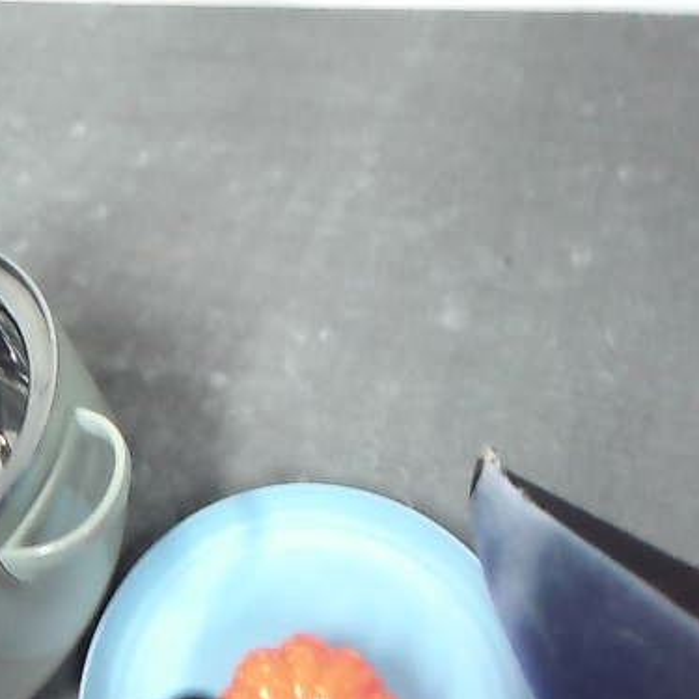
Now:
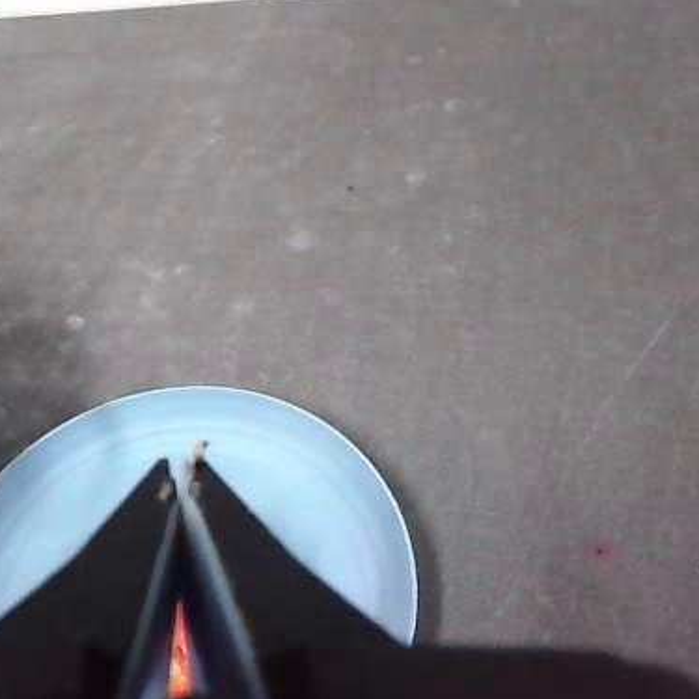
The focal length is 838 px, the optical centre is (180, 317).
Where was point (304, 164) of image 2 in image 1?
[461, 226]
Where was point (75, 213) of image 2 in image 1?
[221, 252]
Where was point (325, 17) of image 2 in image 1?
[493, 42]
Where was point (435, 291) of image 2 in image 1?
[591, 400]
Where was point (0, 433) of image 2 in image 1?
[145, 492]
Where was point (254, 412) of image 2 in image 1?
[397, 521]
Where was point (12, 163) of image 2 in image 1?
[159, 183]
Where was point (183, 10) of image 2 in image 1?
[340, 15]
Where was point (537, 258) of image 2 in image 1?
out of view
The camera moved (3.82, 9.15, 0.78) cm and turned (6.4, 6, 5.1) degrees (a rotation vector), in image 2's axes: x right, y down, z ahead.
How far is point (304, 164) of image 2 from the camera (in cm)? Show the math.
Same point in image 1: (461, 226)
Lens distortion: small
Corrected for the turn = (461, 226) rotated by (-6.4, -6, -5.1) degrees = (360, 301)
Shift in y = 301 - 164 = 137 px
Pixels from centre = 301 - 317 = -16 px
Depth = (focal length * move down - pixels from centre * move ahead) / shift = (838 * 9.15 - (-16) * 0.78) / 137 = (7667.7 - (-12.48)) / 137 = 7680.18 / 137 = 56.1 cm
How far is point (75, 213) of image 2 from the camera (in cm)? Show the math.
Same point in image 1: (221, 252)
Lens distortion: small
Corrected for the turn = (221, 252) rotated by (-6.4, -6, -5.1) degrees = (131, 346)
Shift in y = 346 - 213 = 133 px
Pixels from centre = 346 - 317 = 29 px
Depth = (focal length * move down - pixels from centre * move ahead) / shift = (838 * 9.15 - 29 * 0.78) / 133 = (7667.7 - 22.62) / 133 = 7645.08 / 133 = 57.5 cm
